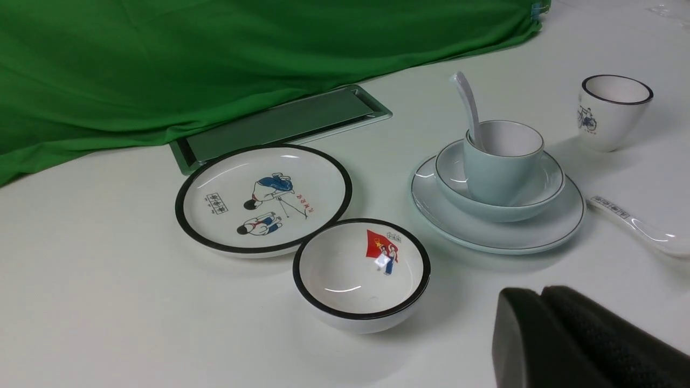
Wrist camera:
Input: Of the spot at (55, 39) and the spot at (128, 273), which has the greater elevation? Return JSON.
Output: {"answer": "spot at (55, 39)"}
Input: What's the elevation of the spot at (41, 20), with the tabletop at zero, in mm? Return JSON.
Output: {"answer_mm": 173}
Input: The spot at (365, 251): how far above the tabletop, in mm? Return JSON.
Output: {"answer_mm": 28}
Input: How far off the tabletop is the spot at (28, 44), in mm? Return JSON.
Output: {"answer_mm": 150}
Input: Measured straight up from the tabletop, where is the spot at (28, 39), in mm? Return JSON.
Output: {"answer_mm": 156}
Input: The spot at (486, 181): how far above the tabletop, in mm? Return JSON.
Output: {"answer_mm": 58}
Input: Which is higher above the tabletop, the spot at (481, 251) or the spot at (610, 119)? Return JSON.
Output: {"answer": "spot at (610, 119)"}
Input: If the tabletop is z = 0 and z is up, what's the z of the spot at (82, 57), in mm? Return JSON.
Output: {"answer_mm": 122}
